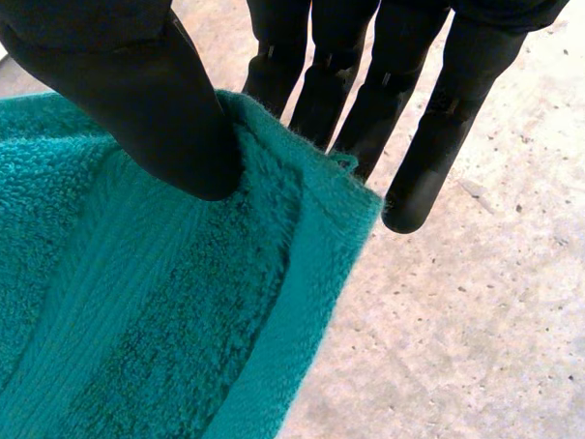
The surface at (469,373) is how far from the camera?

Roughly 0.552 metres from the viewpoint.

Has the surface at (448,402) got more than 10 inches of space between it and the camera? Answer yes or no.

yes

